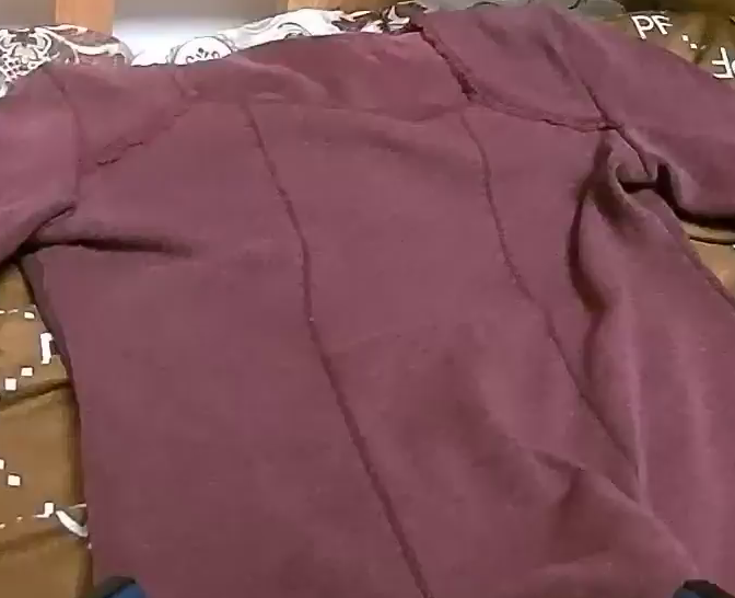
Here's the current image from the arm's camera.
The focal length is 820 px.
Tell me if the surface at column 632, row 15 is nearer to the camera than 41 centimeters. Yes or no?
no
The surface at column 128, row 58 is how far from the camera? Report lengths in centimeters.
55.3 centimeters
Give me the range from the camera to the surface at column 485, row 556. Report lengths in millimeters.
261 millimeters
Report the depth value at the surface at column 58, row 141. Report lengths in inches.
16.2 inches
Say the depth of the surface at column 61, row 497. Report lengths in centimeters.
26.7 centimeters
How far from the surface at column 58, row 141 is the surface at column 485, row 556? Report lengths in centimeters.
30.7 centimeters
